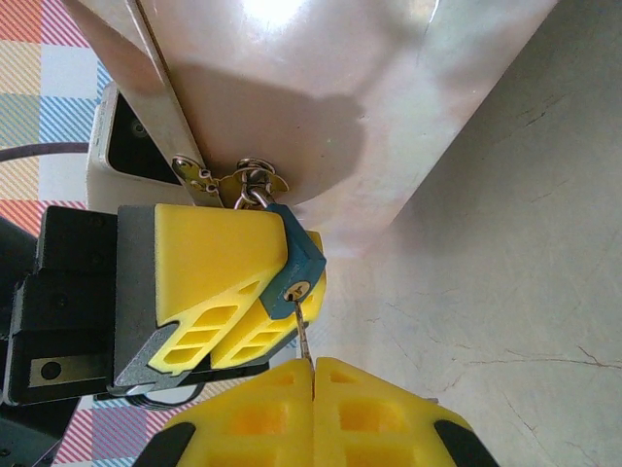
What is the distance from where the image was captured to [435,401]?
195mm

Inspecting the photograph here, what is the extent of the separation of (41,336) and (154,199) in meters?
0.07

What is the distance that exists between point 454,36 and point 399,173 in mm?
53

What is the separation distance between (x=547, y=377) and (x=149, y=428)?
0.67 m

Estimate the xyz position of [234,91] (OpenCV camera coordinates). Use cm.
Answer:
(-1.6, -3.3, 8.7)

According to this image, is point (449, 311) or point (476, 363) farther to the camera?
point (449, 311)

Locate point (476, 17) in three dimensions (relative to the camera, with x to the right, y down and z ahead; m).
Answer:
(0.030, -0.038, 0.066)

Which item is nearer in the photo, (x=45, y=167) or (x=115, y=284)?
(x=115, y=284)

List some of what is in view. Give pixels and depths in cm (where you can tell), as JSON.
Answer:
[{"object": "pink tin box", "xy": [292, 78], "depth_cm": 8.2}, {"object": "small blue padlock", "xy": [301, 258], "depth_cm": 10.2}, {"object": "thin dark key", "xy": [305, 341]}]

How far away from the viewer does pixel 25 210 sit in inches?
24.42

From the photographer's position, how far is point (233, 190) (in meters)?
0.13

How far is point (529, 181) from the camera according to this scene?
13.4cm

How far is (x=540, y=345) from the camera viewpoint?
128 mm

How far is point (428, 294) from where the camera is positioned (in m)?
0.20

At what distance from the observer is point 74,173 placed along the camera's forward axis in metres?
0.64

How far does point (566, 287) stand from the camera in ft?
0.39

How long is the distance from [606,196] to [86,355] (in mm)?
175

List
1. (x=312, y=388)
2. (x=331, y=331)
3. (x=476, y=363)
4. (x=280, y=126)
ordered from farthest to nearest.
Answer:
(x=331, y=331) > (x=476, y=363) > (x=280, y=126) > (x=312, y=388)
